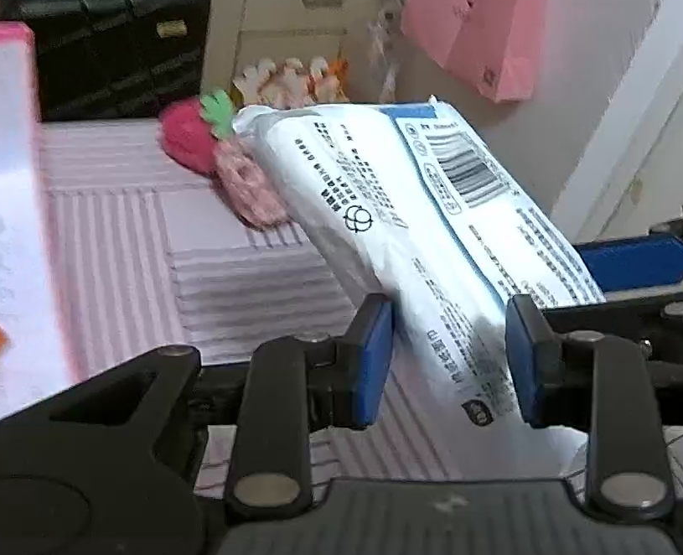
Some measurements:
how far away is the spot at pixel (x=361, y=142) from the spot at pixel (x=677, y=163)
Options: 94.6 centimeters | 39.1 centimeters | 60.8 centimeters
94.6 centimeters
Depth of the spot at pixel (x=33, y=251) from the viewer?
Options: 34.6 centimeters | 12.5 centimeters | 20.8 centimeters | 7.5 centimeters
34.6 centimeters
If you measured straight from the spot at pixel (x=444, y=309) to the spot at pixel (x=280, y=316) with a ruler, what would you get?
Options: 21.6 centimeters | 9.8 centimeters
21.6 centimeters
